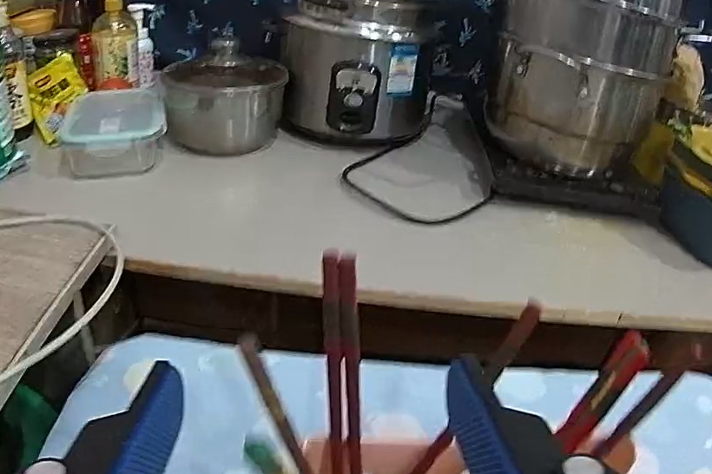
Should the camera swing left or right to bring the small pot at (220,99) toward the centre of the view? left
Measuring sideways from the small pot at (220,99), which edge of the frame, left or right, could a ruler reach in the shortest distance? left
